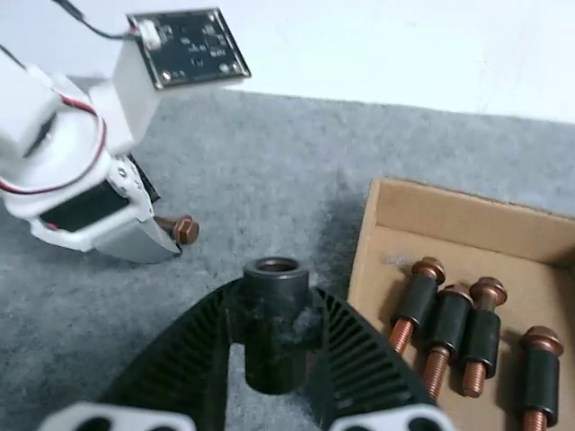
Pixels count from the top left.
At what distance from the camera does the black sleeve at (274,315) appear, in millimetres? 108 millimetres
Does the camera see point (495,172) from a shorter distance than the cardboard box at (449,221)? no
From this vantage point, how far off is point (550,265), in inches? 10.9 inches
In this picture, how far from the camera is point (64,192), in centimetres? 17.1 centimetres
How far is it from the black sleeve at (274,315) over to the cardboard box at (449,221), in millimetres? 197 millimetres
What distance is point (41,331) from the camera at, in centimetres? 20.5 centimetres
